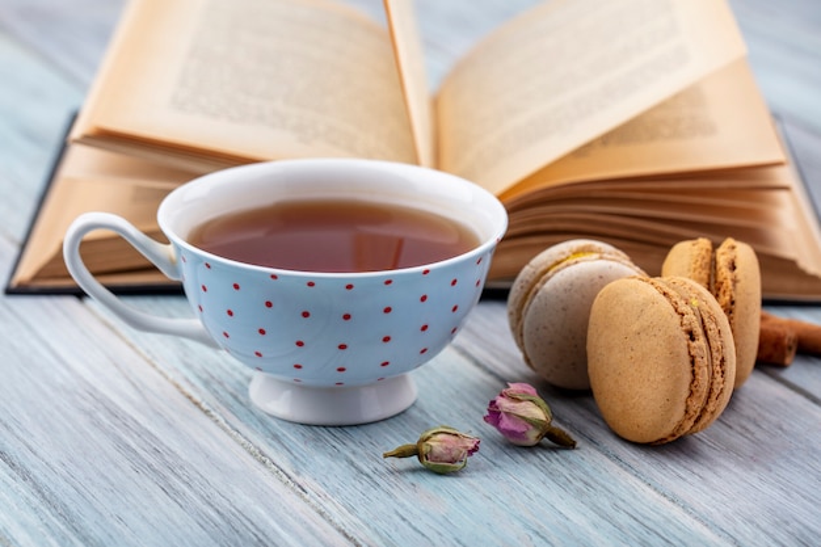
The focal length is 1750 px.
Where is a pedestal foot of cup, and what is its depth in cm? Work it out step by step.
Position in the image: (332, 400)
Edges: (251, 399), (415, 400)
Apparent size = sqrt((415 - 251)^2 + (400 - 399)^2) = 164 px
Real size: about 4.7 cm
Distance = focal length * real size / apparent size = 1750 * 4.7 / 164 = 50.2 cm
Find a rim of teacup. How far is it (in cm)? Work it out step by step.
Position in the image: (328, 163)
Edges: (160, 207), (506, 218)
Apparent size = sqrt((506 - 160)^2 + (218 - 207)^2) = 346 px
Real size: about 9.9 cm
Distance = focal length * real size / apparent size = 1750 * 9.9 / 346 = 50.1 cm
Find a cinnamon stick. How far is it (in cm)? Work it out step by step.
Position in the image: (777, 343)
Edges: (770, 319), (783, 366)
Apparent size = sqrt((783 - 770)^2 + (366 - 319)^2) = 49 px
Real size: about 1.5 cm
Distance = focal length * real size / apparent size = 1750 * 1.5 / 49 = 53.6 cm
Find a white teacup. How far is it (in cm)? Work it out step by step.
Position in the image: (311, 312)
Edges: (67, 265), (476, 301)
Apparent size = sqrt((476 - 67)^2 + (301 - 265)^2) = 411 px
Real size: about 11.5 cm
Distance = focal length * real size / apparent size = 1750 * 11.5 / 411 = 49.0 cm
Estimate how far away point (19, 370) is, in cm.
53.0
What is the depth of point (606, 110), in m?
0.592
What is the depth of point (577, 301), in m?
0.508
